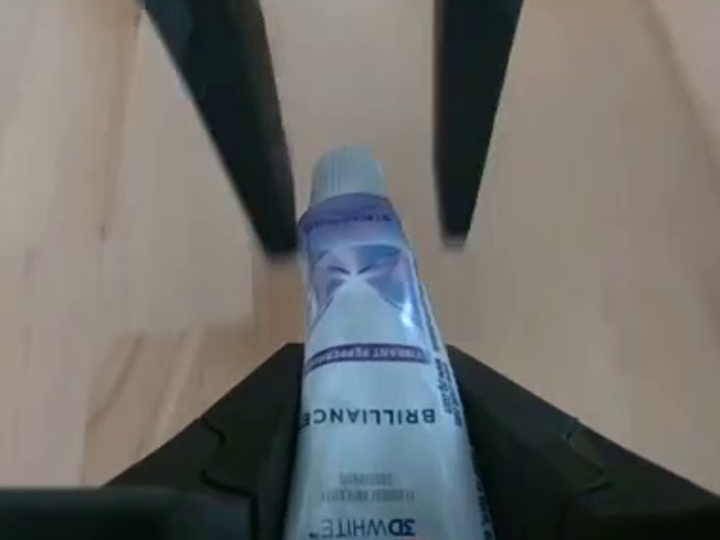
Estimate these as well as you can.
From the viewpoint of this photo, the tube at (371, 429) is 8 cm away.
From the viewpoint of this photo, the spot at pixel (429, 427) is 8 cm away.
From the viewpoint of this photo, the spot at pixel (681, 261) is 17 cm away.
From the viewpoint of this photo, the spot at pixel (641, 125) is 19 cm away.
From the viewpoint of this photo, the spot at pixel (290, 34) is 22 cm away.
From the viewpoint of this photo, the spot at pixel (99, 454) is 16 cm away.
